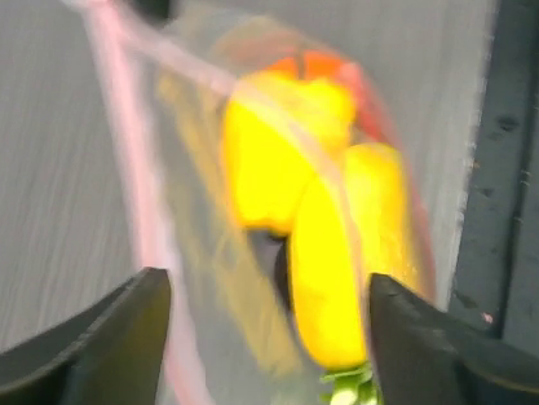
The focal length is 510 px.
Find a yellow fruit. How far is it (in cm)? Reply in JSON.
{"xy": [268, 172], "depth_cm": 27.9}
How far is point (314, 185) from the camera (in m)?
0.26
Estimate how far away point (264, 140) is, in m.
0.28
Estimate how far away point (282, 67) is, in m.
0.28
